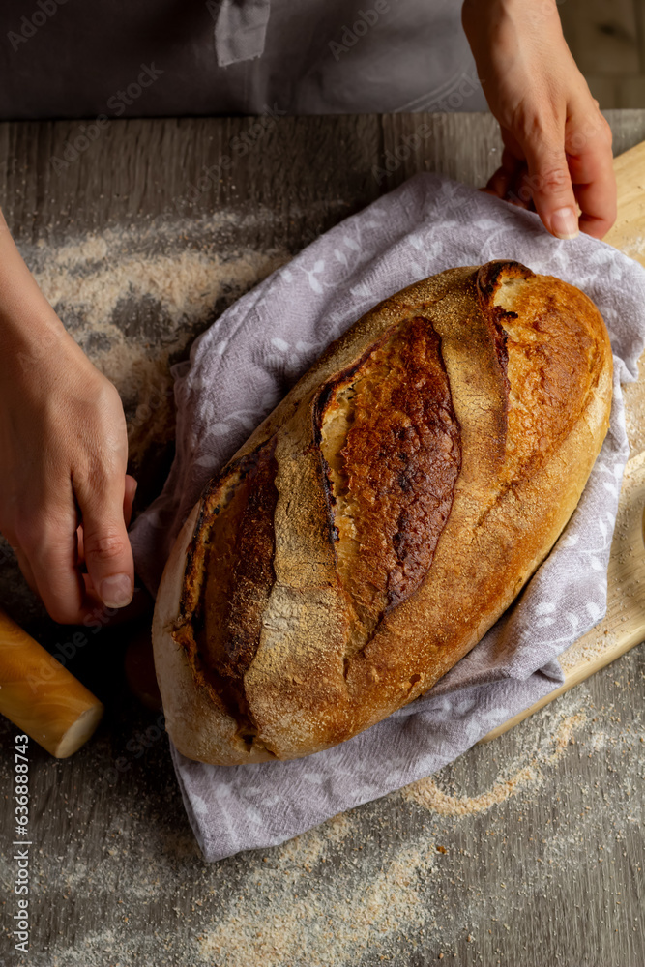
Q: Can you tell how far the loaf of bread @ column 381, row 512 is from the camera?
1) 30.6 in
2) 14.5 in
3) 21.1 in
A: 3)
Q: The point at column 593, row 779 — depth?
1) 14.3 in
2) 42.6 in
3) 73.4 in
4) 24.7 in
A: 4)
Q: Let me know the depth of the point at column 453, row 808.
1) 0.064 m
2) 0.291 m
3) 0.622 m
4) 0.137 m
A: 3)
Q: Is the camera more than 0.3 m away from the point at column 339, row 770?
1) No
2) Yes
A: 2)
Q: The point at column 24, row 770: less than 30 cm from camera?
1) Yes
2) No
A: 2)
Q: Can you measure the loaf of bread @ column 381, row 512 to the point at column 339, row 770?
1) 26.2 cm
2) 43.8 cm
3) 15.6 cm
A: 3)
